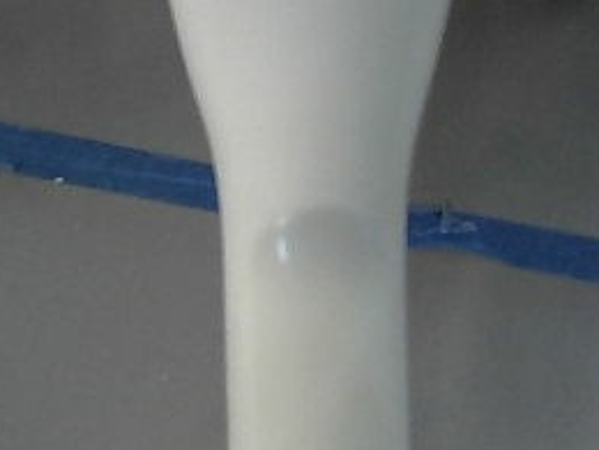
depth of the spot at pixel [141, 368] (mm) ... 230
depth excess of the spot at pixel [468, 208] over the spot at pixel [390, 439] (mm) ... 99
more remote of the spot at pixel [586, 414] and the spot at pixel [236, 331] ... spot at pixel [586, 414]
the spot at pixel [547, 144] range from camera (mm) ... 230
